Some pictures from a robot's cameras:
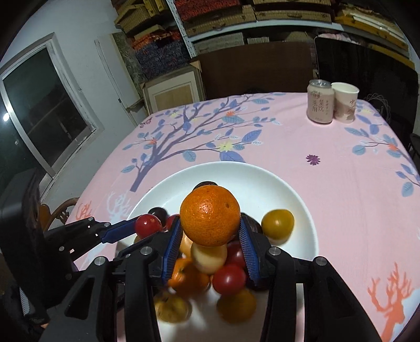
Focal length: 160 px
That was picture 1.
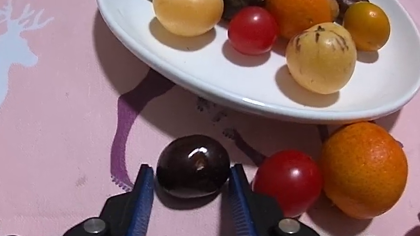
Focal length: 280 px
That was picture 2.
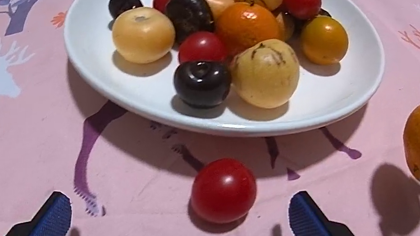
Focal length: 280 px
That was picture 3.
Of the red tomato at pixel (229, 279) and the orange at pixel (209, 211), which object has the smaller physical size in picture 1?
The red tomato
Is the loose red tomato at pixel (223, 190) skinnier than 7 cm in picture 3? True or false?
True
